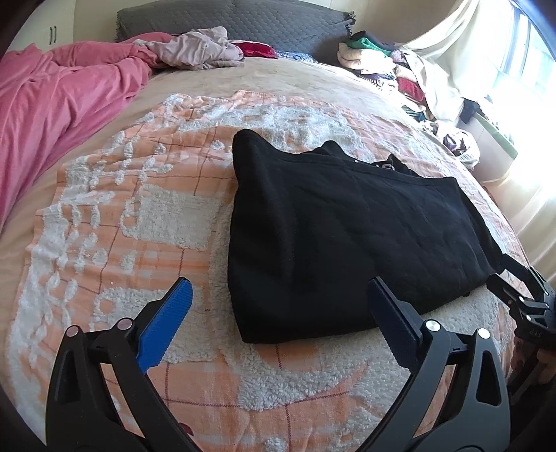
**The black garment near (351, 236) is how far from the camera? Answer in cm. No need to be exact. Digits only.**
19

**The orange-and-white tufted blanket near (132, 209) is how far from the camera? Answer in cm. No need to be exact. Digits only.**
19

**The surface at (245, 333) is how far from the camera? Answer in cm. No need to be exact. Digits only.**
13

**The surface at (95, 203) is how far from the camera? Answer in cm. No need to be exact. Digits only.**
18

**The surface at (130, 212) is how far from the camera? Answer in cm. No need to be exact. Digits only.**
19

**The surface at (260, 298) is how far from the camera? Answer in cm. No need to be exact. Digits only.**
14

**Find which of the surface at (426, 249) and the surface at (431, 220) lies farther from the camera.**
surface at (431, 220)

